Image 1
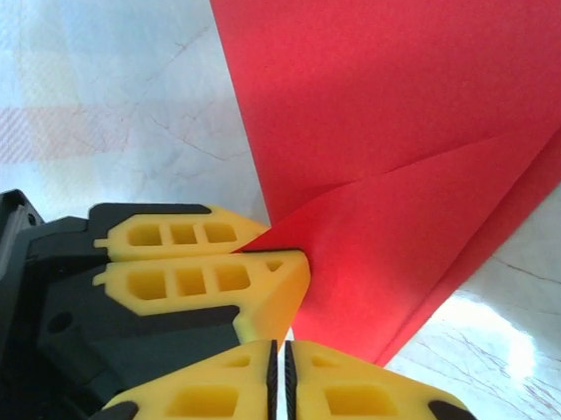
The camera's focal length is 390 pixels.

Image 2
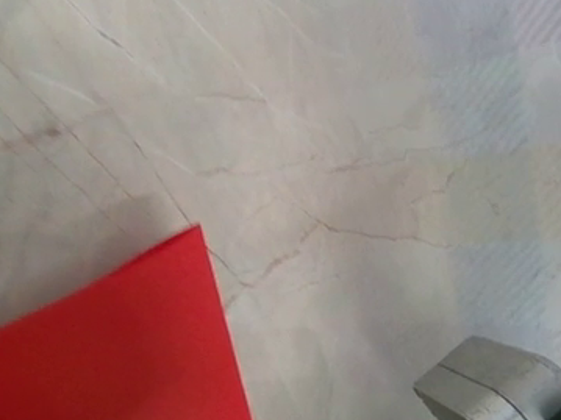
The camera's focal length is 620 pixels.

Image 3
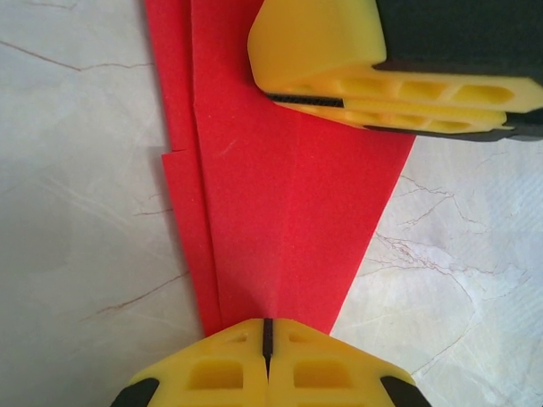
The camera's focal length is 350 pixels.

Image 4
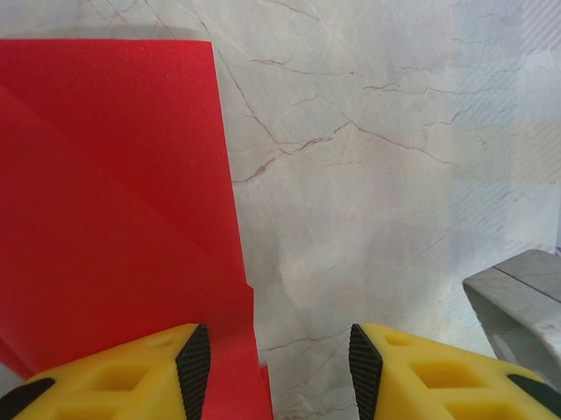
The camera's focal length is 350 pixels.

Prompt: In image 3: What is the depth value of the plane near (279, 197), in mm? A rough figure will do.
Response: 97 mm

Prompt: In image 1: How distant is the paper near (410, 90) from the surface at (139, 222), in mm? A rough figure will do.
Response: 88 mm

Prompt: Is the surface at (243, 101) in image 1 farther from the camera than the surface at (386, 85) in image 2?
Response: No

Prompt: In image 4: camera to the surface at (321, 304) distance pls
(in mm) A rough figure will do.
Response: 130 mm

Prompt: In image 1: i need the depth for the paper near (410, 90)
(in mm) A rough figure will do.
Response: 100 mm

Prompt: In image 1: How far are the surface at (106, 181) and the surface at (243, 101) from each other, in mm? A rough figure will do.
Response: 153 mm

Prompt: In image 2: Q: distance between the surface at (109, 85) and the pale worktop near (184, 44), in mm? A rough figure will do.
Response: 24 mm

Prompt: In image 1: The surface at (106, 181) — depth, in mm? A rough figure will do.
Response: 257 mm

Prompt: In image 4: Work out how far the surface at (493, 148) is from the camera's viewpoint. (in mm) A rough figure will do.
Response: 234 mm

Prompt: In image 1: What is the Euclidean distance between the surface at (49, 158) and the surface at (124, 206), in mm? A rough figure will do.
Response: 261 mm

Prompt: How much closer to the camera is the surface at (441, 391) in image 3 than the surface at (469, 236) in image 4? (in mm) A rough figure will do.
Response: 65 mm

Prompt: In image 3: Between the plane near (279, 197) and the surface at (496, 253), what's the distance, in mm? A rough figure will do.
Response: 167 mm

